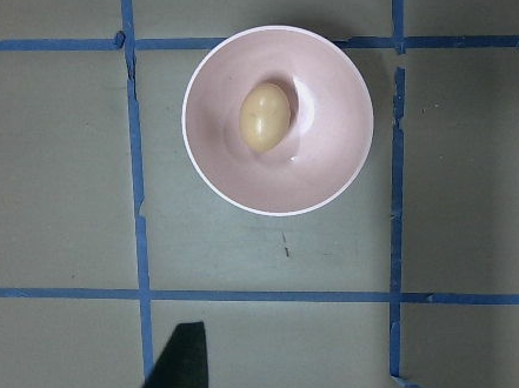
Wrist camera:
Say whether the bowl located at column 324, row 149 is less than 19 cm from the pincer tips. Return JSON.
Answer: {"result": false}
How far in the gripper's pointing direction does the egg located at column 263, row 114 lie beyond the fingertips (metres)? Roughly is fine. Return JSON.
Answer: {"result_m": 0.29}
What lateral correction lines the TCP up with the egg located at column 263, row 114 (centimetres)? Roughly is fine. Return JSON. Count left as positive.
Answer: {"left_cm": 7}
